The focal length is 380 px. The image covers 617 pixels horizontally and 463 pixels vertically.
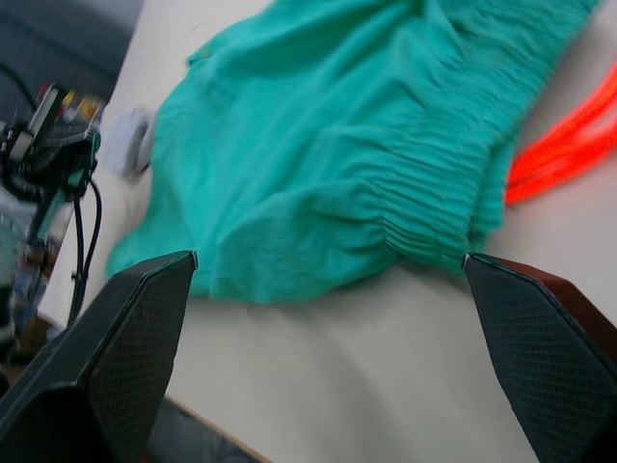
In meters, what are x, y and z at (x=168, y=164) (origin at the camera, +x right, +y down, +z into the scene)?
(-0.103, -0.046, 0.273)

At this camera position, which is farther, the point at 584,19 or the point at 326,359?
the point at 326,359

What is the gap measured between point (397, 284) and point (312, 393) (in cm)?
6.4

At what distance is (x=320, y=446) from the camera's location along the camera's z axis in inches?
6.13

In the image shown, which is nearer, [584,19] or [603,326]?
[603,326]

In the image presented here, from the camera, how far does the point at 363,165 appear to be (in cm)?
13.5

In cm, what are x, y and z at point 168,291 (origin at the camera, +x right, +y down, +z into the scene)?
(-3.1, 1.4, 8.1)

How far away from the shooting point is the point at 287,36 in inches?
8.18

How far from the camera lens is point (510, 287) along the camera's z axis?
0.264 feet

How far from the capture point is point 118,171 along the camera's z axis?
1.549ft

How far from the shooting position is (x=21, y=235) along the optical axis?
0.292 meters

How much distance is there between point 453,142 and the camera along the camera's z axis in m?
0.121

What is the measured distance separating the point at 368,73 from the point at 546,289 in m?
0.121

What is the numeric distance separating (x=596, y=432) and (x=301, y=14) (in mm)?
218

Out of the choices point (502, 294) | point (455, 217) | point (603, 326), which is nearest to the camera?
point (603, 326)

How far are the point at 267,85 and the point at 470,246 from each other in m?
0.162

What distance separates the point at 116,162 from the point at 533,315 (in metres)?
0.514

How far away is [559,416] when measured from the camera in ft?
0.212

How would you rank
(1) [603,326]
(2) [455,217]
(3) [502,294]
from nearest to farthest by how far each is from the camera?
1. (1) [603,326]
2. (3) [502,294]
3. (2) [455,217]

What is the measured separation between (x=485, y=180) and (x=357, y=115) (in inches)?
2.21

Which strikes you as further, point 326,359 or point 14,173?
point 14,173

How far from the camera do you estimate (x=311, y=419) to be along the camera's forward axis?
0.534 ft

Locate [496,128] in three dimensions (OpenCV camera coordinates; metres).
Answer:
(0.058, -0.031, 0.117)
